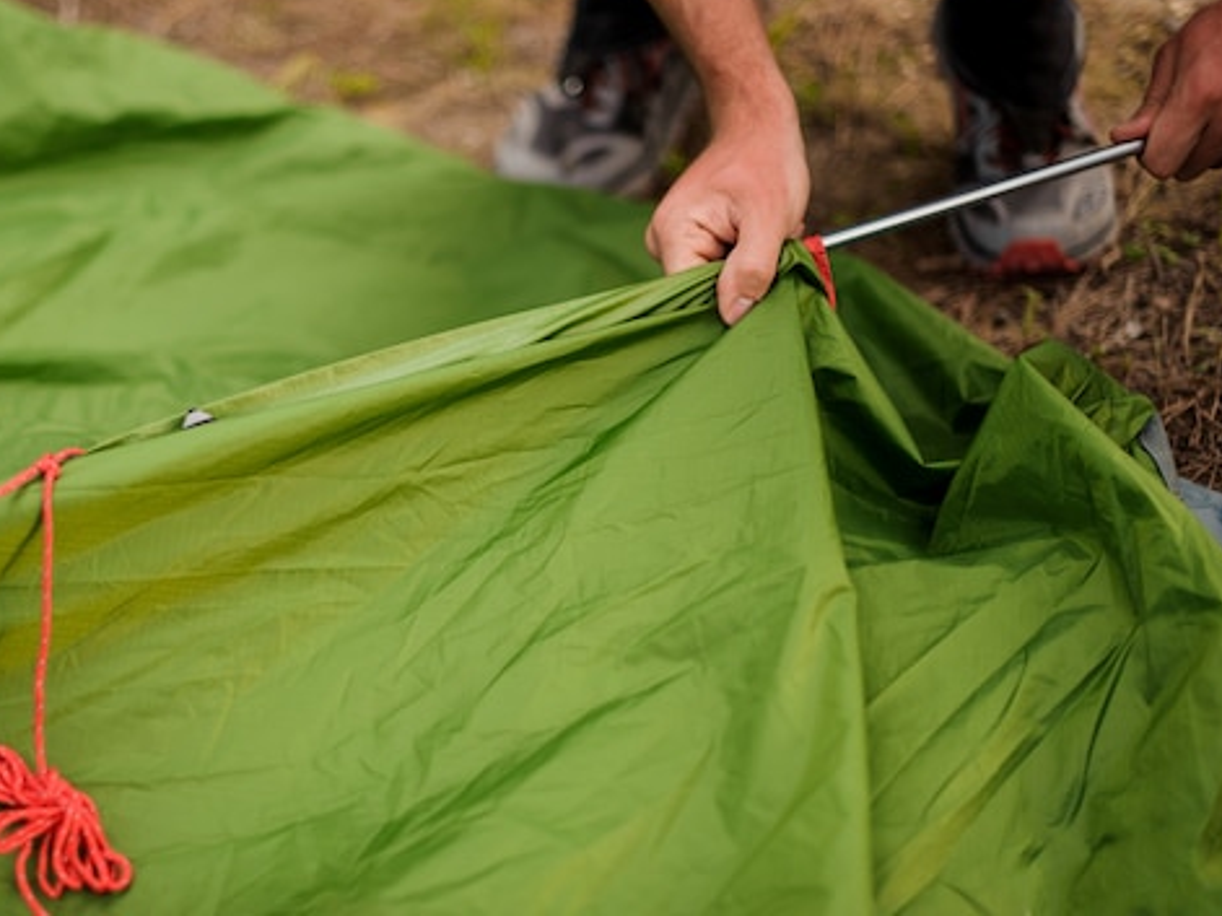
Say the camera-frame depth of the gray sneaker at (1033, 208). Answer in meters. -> roughly 0.967 meters
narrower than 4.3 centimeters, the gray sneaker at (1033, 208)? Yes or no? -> no
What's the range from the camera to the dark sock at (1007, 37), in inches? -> roughly 37.9 inches
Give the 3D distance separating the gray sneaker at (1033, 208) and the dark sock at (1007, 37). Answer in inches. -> roughly 3.8 inches
